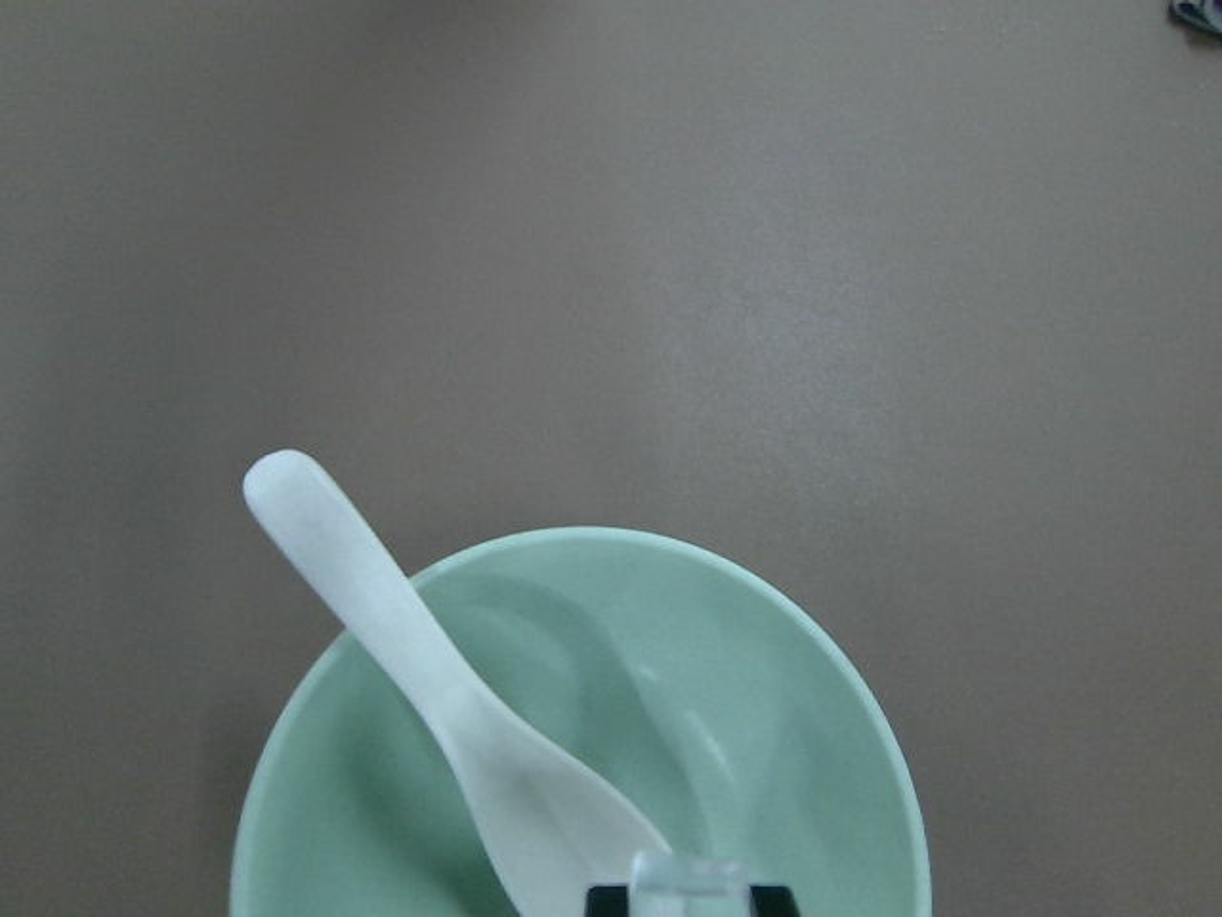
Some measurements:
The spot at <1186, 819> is 0.0 centimetres above the table.
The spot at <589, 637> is 2.8 centimetres above the table.
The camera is 24.3 centimetres above the table.
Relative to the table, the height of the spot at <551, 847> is 2.1 centimetres.
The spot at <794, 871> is 2.5 centimetres above the table.
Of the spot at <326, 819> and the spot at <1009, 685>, the spot at <1009, 685> is lower.
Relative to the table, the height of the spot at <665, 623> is 3.6 centimetres.
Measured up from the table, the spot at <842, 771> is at 4.6 centimetres.
